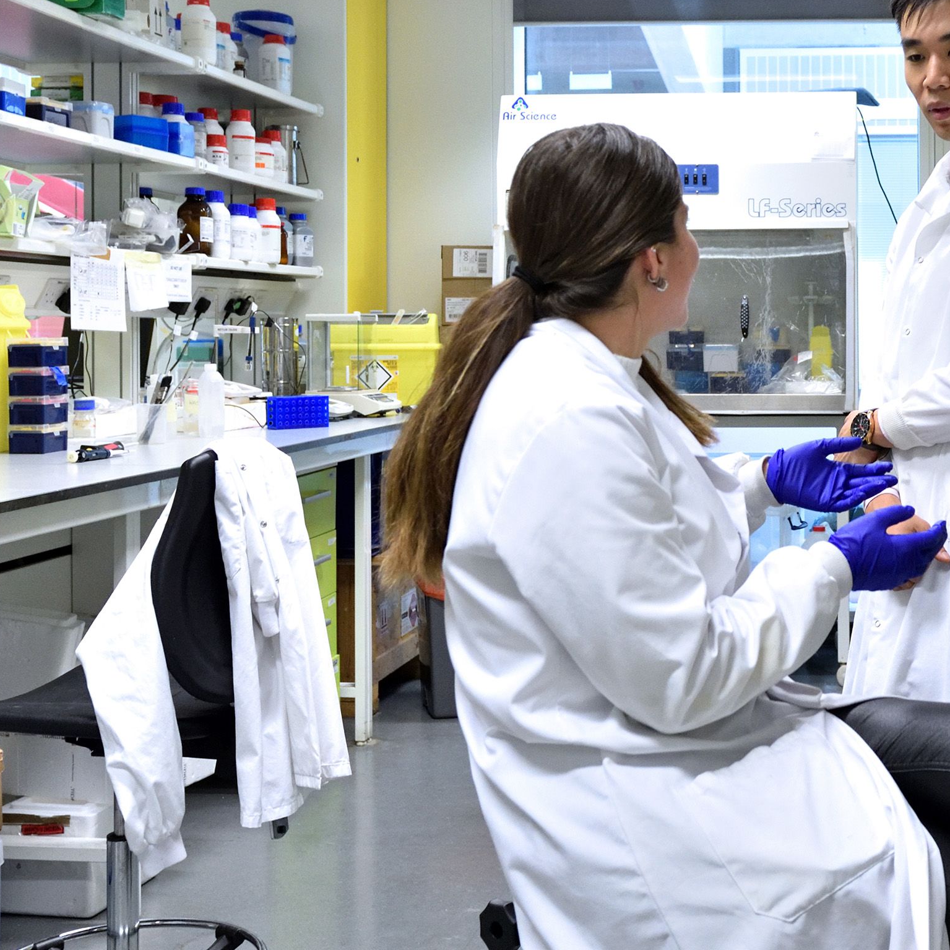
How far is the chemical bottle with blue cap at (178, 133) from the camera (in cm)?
416.8
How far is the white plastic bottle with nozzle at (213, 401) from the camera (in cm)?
352.7
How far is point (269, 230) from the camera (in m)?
4.746
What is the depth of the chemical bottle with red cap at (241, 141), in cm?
463.7
